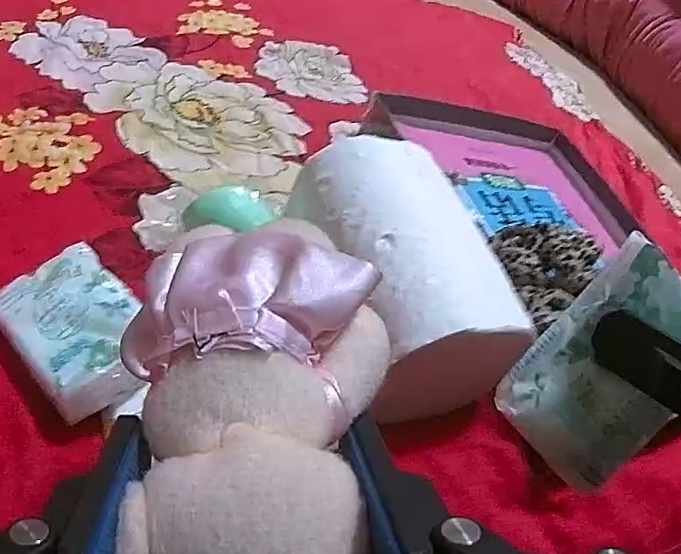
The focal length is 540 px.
20 cm — is the spot at pixel (296, 164) closer than that to the camera? (Y/N)
N
How far from the camera would you say the spot at pixel (673, 129) is in cm? Roughly is fine.
76 cm
For the spot at pixel (194, 302) and the spot at pixel (310, 539), how much farther from the camera is the first in cm? Roughly is fine.
3 cm
Depth-wise, how much farther is the spot at pixel (350, 180) than the spot at pixel (44, 315) in cm? Roughly is fine.
6 cm
what depth is the spot at pixel (364, 60) at
[cm] Roughly is fine.
54 cm
In three-dimensional space, how far apart are the spot at pixel (310, 539) and the spot at pixel (194, 302) in cm? Roughly is fine.
6 cm
